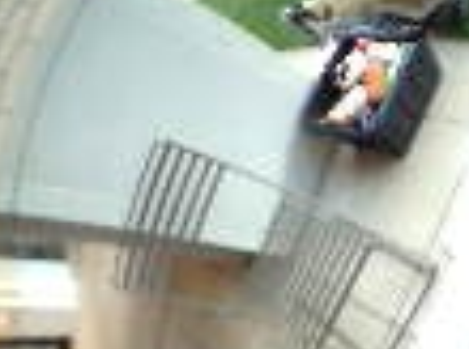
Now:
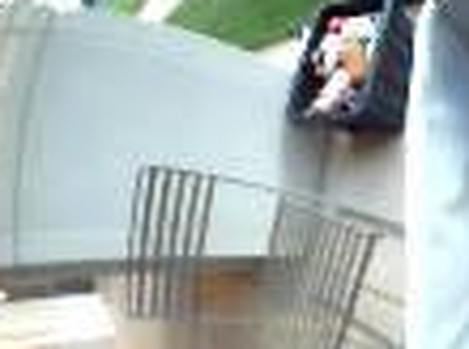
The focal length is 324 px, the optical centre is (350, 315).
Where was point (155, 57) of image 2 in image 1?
[186, 34]
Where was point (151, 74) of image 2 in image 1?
[182, 52]
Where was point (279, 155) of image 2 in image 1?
[286, 155]
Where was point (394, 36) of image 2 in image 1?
[414, 66]
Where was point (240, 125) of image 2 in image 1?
[256, 120]
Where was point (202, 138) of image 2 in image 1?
[218, 123]
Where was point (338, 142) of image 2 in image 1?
[342, 154]
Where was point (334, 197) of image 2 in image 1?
[332, 206]
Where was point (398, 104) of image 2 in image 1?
[406, 131]
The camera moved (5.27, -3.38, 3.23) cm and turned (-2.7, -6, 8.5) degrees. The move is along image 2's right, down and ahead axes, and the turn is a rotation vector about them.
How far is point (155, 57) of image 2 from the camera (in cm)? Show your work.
In image 1: (186, 34)
Lens distortion: too large to triangulate
Estimated depth ~ 74.8 cm
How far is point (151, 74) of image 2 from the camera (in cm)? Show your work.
In image 1: (182, 52)
Lens distortion: too large to triangulate
Estimated depth ~ 76.4 cm
